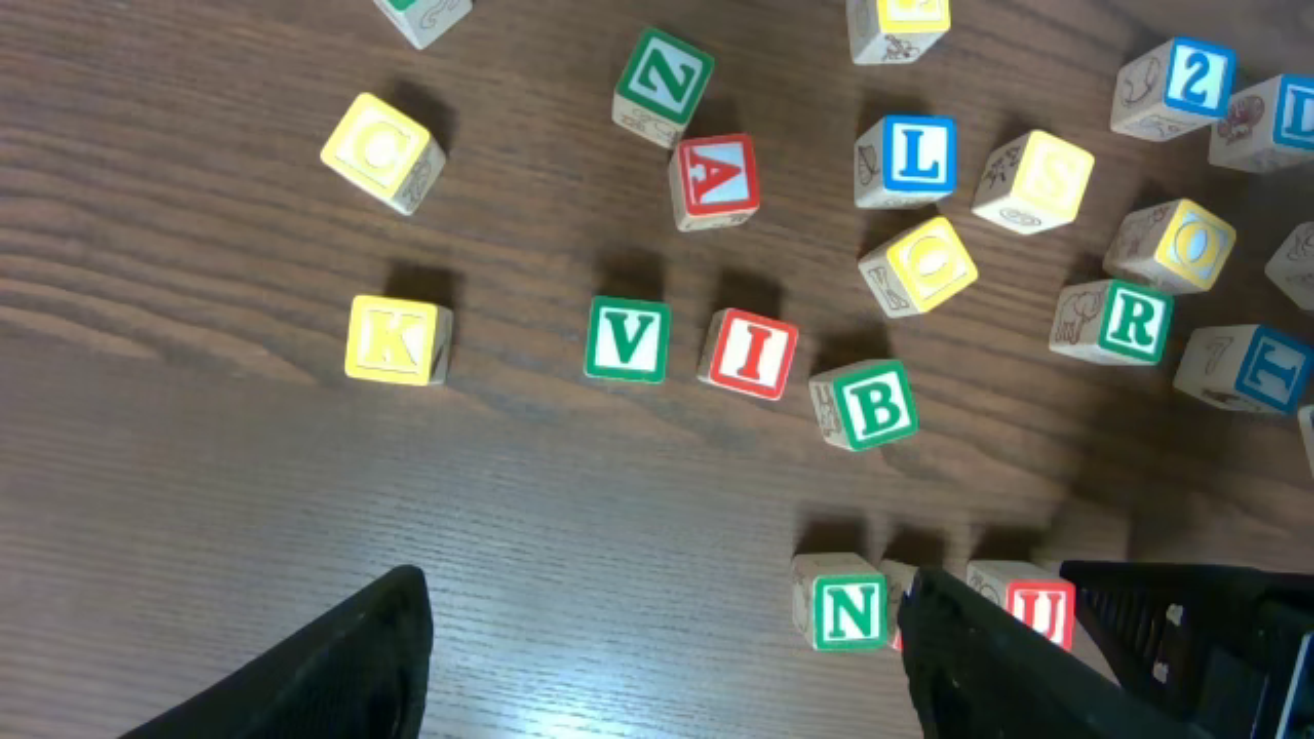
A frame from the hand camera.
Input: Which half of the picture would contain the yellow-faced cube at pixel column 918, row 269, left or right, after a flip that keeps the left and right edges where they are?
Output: right
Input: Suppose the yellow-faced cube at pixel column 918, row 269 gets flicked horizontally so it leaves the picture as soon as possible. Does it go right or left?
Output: right
